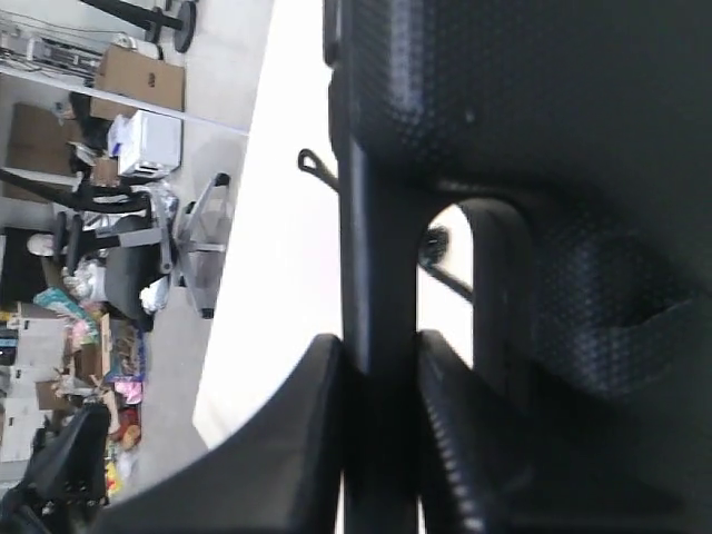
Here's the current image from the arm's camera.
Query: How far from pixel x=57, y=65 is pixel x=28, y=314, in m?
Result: Roughly 1.686m in a straight line.
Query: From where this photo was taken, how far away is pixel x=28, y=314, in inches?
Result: It's roughly 135.4in from the lens.
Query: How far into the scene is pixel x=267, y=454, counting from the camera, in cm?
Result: Approximately 7.0cm.
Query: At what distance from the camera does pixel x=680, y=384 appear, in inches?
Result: Depth: 3.5in.
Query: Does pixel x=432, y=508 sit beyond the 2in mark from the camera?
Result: Yep
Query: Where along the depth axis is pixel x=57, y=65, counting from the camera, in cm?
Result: Looks like 376.6cm.
